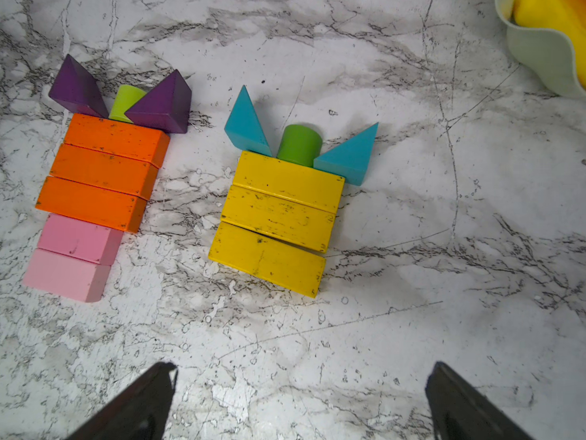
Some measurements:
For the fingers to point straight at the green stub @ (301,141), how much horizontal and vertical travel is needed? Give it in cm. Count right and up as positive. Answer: (-0.3, +5.1)
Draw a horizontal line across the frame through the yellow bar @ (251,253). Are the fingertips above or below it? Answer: below
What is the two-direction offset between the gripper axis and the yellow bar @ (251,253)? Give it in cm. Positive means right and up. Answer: (-4.1, -2.0)
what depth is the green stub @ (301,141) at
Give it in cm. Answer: 22.4
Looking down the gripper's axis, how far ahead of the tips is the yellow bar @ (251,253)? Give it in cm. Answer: 11.8
